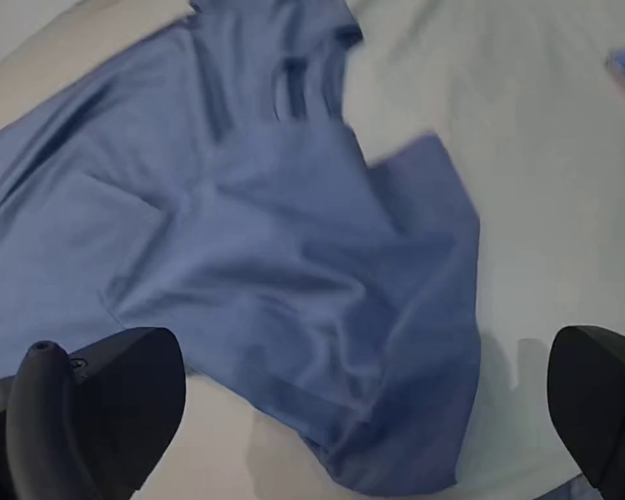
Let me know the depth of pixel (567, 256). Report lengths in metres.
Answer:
0.161 metres
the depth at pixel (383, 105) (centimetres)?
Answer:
24.9 centimetres
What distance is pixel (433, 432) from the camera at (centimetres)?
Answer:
15.6 centimetres
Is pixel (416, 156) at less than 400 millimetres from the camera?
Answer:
Yes
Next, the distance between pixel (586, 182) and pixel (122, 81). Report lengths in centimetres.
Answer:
51.3 centimetres
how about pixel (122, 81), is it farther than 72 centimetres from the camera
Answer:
No
